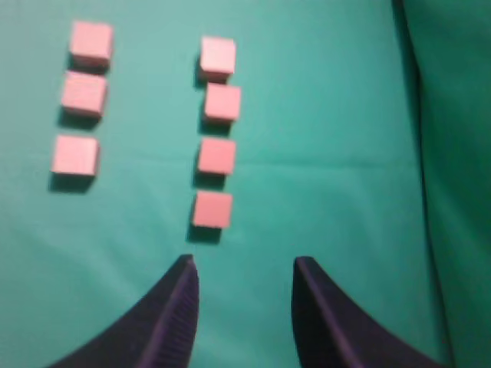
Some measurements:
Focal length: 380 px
Q1. Splitting the image down the middle and listing items per half, on which half's list, right or left, does the pink cube @ (x=75, y=152) appear?
A1. left

Q2. Moving the center of a region of interest from the pink cube @ (x=75, y=152) over to the sharp-edged matte cube @ (x=217, y=153), is the horizontal move to the left or right?
A2. right

